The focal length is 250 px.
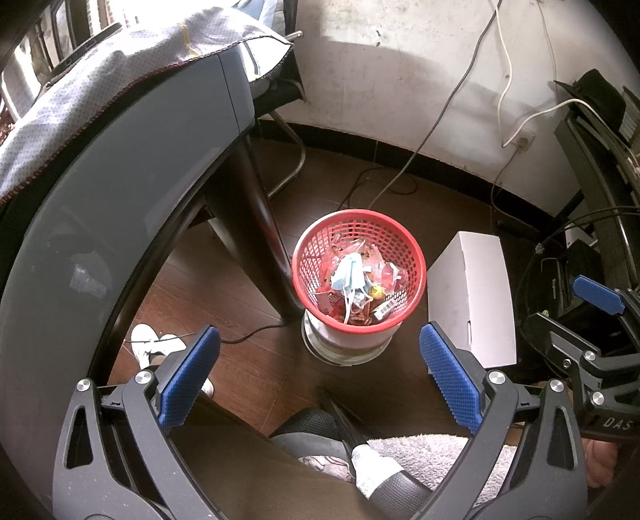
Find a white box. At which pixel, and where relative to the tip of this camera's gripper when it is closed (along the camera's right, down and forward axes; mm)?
(476, 296), offset (361, 59, 356)

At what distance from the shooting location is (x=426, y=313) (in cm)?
75.7

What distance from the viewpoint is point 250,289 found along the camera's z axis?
2.675 feet

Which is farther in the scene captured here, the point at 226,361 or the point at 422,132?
the point at 422,132

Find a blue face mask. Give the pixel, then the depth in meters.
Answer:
(350, 274), 0.398 meters

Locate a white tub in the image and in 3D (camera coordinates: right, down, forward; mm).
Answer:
(348, 344), at (55, 178, 475)

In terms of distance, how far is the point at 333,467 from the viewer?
6.91 inches

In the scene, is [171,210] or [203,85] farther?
[171,210]

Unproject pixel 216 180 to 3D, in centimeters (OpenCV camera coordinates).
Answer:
(-10.4, -7.5, 22.0)

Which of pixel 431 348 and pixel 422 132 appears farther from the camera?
pixel 422 132

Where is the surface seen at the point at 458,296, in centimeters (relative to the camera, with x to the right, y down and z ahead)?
(34.4, 10.0, 54.4)

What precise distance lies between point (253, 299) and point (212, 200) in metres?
0.60

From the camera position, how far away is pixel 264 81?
55.9 centimetres

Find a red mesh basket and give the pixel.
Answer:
[414,276]

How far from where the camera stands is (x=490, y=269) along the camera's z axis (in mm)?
514

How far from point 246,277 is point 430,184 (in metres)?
0.88

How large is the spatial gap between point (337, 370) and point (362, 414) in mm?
164

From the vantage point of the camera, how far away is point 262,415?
0.63 meters

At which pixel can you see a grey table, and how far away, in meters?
[132, 168], 0.101 meters

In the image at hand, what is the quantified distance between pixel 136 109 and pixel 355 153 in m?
1.11

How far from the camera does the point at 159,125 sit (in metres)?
0.10

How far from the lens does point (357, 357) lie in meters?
0.61
